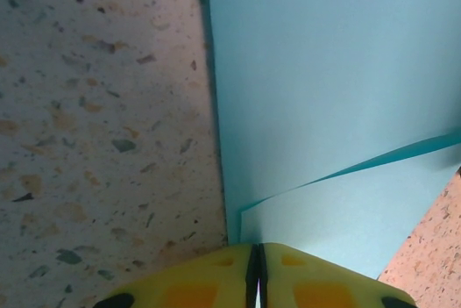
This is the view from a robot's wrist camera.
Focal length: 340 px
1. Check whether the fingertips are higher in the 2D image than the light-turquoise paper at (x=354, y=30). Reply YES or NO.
NO
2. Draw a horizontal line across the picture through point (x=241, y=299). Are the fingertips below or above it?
above
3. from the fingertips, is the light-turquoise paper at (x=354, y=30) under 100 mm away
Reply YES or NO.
YES
